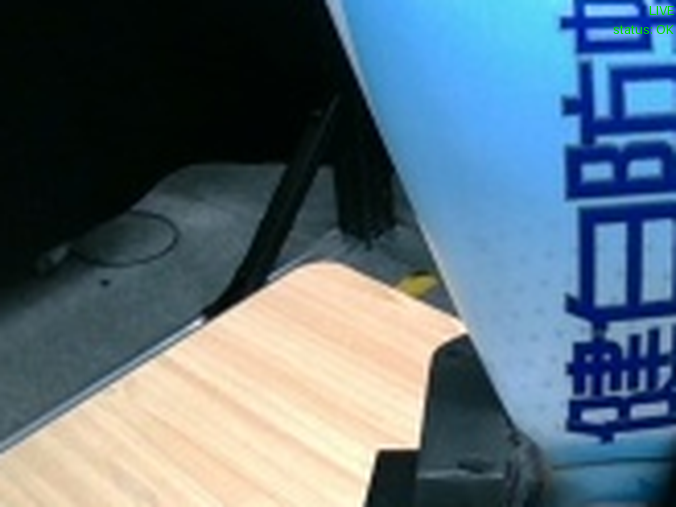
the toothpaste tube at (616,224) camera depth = 3 inches
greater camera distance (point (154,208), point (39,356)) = point (154,208)
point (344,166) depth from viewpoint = 66 inches
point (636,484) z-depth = 3 inches
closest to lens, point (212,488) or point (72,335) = point (212,488)
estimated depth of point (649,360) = 3 inches
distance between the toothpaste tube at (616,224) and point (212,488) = 17 inches
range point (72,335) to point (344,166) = 22 inches
